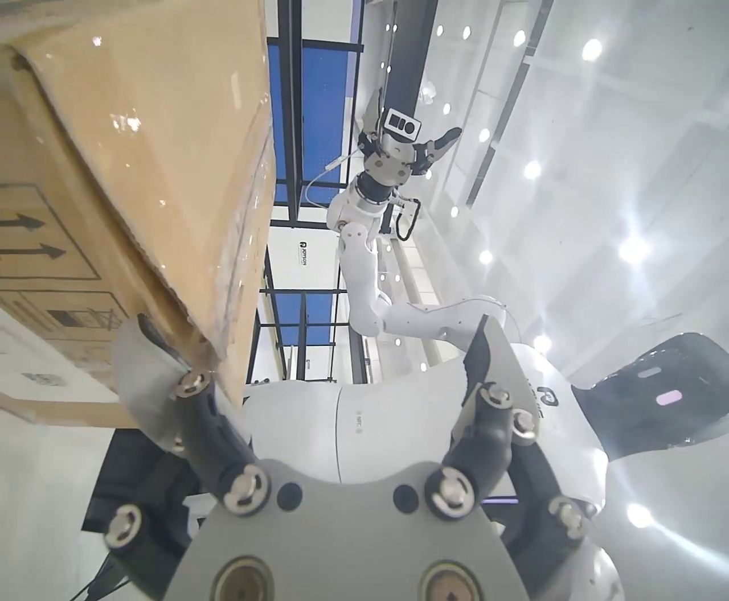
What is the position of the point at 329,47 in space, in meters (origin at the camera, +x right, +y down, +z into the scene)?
(-0.155, -2.109, 2.121)

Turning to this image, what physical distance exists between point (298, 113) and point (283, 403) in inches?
37.12

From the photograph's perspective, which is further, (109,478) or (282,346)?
(282,346)

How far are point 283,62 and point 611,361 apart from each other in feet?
16.44

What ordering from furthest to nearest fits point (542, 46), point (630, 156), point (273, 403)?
point (542, 46) → point (630, 156) → point (273, 403)

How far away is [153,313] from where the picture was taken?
0.304 ft

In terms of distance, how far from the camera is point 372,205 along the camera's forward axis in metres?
0.48

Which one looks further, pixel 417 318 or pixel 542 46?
pixel 542 46

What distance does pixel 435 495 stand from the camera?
53 millimetres

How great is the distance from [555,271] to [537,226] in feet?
2.60

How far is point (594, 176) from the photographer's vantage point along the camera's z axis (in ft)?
11.78

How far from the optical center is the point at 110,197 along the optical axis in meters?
0.07

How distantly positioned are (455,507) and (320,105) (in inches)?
118.06

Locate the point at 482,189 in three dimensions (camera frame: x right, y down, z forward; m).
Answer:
(2.586, -2.226, 5.161)

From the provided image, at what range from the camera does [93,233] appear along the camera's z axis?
6.7 centimetres

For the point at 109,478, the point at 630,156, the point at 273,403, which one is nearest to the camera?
the point at 109,478

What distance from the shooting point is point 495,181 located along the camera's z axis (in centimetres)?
490.9

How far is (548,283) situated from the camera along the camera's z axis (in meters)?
4.35

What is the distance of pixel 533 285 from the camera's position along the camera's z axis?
4.55 m

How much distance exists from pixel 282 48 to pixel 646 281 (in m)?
4.82

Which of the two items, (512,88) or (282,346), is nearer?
(282,346)

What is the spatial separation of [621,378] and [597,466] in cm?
17.7

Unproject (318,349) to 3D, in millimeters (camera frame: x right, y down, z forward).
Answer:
(-435, 636, 3917)
